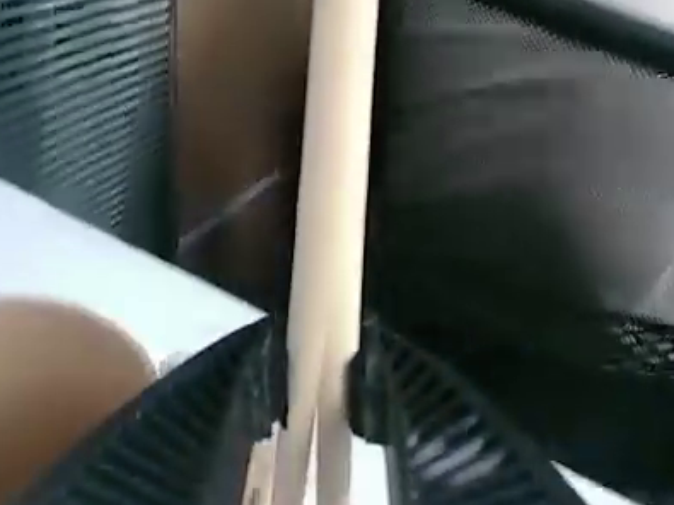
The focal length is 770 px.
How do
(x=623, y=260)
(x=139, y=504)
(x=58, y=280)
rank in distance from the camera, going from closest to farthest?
(x=139, y=504) < (x=58, y=280) < (x=623, y=260)

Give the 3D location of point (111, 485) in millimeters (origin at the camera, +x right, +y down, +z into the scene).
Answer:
(-26, 27, 92)

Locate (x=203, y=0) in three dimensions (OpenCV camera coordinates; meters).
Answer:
(-0.185, -0.350, 1.057)

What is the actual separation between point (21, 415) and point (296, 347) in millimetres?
117

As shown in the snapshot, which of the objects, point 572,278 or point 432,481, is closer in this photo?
point 432,481

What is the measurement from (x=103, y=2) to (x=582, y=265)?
2.259 feet

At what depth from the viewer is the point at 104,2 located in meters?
0.99

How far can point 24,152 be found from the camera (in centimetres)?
99.6

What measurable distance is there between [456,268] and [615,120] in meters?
0.23

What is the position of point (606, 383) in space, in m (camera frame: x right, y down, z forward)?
(0.266, 0.129, 0.765)

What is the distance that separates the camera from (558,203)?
690 millimetres

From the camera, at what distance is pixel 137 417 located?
0.342 feet

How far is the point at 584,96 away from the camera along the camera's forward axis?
0.63 meters

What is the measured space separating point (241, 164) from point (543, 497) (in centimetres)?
124.7

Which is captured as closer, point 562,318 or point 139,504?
point 139,504

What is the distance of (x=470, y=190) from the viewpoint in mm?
728

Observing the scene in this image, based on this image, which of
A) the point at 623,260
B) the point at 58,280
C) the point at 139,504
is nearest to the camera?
the point at 139,504

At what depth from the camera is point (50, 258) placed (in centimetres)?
47.9

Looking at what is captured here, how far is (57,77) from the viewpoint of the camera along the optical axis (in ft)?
3.23

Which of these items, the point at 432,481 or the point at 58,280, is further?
the point at 58,280

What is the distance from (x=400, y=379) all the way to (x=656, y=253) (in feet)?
2.07

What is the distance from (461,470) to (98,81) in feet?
3.40

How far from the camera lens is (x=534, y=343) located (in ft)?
2.54
